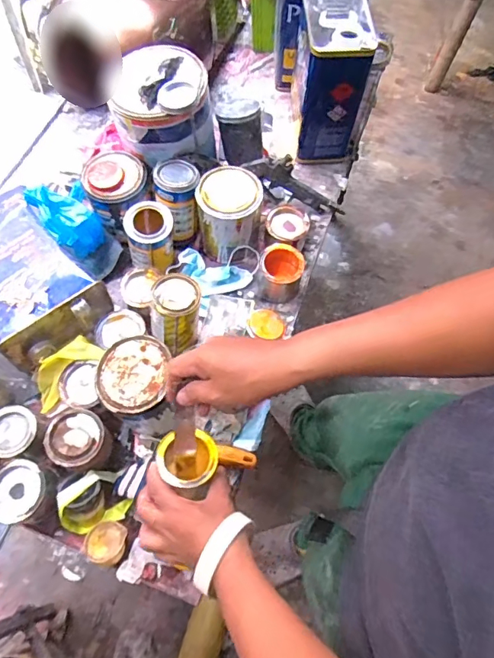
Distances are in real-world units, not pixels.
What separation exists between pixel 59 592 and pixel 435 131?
2101 millimetres

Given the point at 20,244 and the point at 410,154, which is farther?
the point at 410,154

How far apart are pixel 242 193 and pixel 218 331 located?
0.226 m

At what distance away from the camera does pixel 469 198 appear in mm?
1837

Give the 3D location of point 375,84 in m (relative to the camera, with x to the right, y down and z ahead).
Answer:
(0.288, -0.551, 1.028)

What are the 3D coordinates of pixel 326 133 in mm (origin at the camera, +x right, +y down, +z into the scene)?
(152, -376, 880)

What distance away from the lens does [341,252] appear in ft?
5.585

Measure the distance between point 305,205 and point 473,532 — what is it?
0.674 metres

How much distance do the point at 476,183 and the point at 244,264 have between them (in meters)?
1.454

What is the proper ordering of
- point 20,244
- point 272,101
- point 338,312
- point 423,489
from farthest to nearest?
1. point 338,312
2. point 272,101
3. point 20,244
4. point 423,489

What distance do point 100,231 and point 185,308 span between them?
22.2 cm

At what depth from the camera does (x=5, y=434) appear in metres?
0.636

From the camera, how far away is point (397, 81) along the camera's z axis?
2127 mm

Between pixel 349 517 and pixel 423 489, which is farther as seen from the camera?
pixel 349 517

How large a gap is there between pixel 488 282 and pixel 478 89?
7.199 feet

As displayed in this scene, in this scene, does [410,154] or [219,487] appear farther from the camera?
[410,154]

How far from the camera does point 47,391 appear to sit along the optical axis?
2.331 feet

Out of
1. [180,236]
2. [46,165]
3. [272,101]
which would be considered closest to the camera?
[180,236]

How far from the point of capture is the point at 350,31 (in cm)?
73.0

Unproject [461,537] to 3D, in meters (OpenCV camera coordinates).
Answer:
(0.135, 0.130, 0.313)

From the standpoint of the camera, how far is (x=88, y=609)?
1.233 m

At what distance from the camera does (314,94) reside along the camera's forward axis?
80.2 cm

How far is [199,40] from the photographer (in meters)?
0.965
